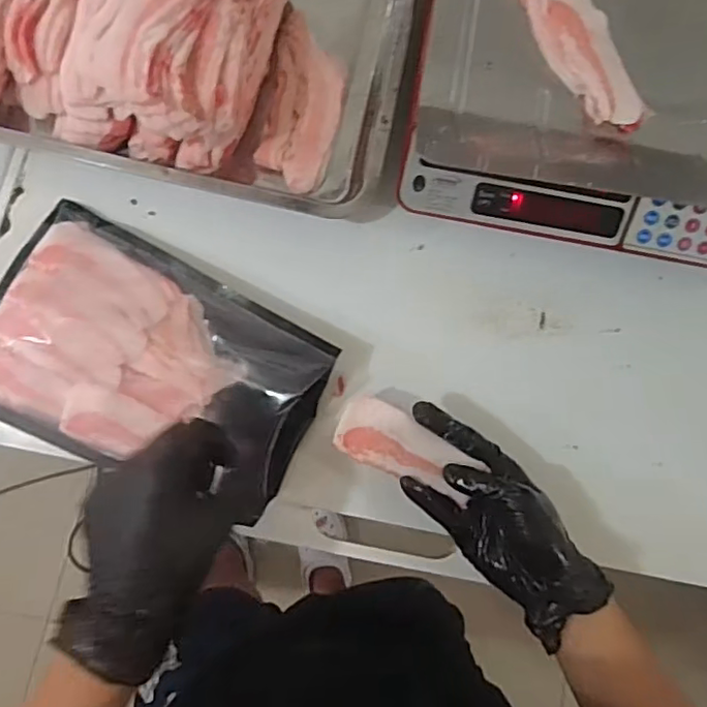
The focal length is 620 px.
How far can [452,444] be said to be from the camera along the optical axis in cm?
50.9

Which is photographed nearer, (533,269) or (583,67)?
(583,67)

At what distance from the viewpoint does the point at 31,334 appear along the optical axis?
0.520 m

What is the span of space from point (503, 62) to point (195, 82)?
258 millimetres

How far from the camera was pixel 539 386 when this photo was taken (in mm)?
580

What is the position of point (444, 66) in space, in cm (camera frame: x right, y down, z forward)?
(7.7, -24.2, 50.1)

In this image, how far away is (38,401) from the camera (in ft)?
1.736

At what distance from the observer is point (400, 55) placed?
0.557 metres

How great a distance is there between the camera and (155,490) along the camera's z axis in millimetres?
384

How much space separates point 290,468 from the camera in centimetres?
55.1

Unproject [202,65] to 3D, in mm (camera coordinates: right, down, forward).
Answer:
(-123, -234, 482)

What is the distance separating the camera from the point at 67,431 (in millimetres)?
526

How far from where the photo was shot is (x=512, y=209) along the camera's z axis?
21.90 inches

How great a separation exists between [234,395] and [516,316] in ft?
0.883

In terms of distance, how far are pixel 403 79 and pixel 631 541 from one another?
46.7 centimetres

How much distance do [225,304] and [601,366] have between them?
35.3cm

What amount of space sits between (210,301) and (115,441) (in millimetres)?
141

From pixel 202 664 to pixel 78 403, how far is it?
0.297m

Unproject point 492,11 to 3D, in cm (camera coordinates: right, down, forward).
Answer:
(11.9, -29.4, 50.9)

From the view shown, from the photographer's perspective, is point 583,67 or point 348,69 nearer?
point 583,67

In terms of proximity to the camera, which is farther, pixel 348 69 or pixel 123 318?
pixel 348 69
